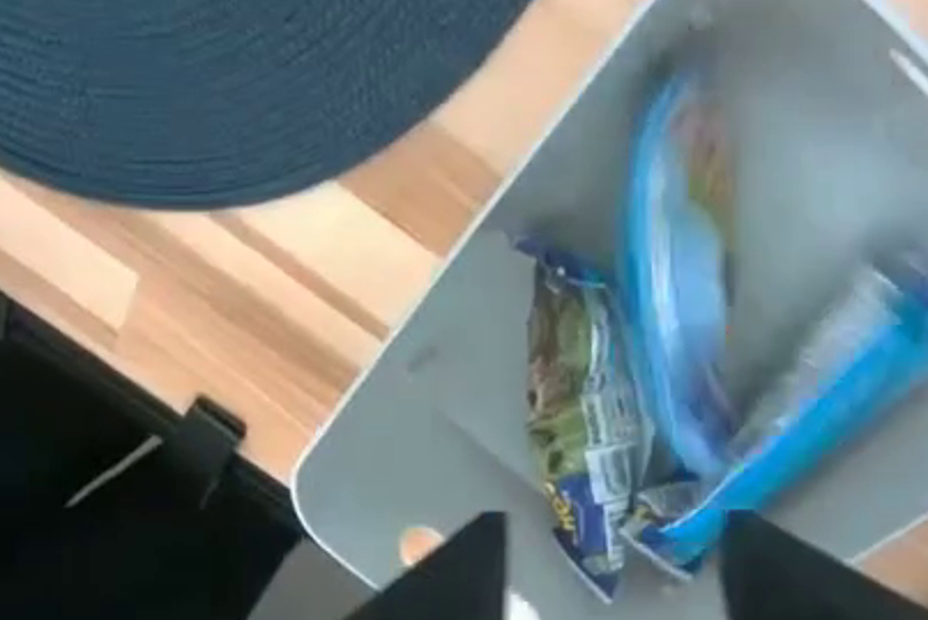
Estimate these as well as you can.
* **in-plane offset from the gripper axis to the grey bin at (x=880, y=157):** 83mm to the right, then 50mm up
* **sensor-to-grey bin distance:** 205mm
